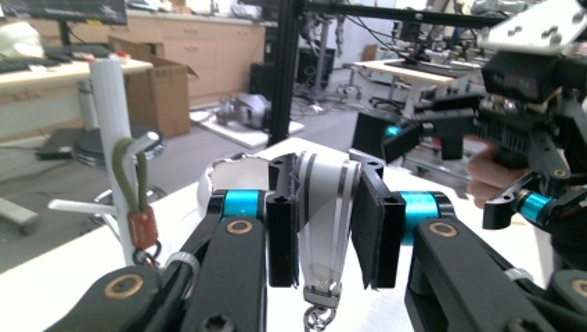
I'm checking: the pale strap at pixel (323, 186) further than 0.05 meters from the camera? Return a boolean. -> True
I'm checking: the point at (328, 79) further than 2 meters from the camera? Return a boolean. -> True
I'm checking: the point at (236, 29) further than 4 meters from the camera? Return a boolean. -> False
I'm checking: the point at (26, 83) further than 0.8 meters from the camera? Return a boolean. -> True
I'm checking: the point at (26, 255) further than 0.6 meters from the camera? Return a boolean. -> True
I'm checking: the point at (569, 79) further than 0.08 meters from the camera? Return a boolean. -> True
